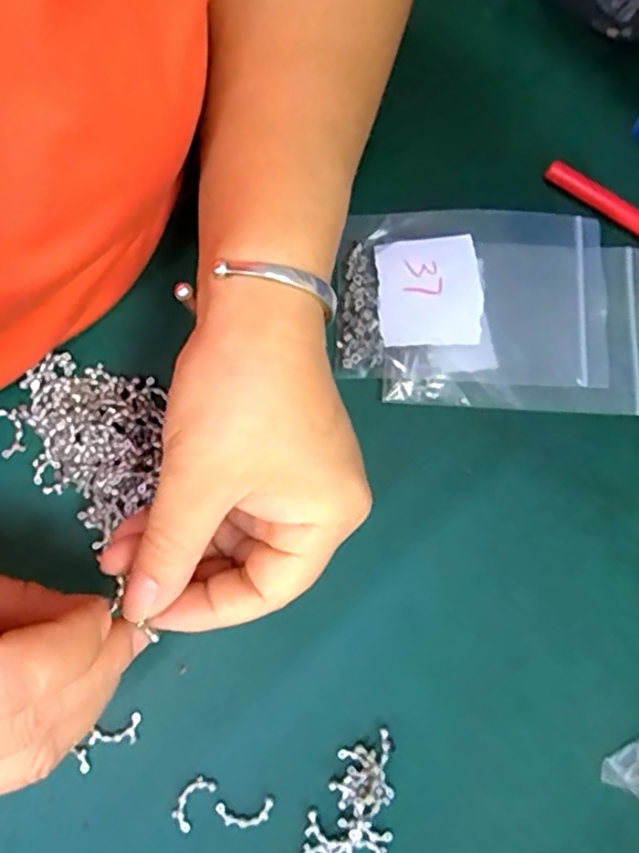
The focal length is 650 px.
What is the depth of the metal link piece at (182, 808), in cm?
26.0
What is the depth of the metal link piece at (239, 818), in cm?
25.9
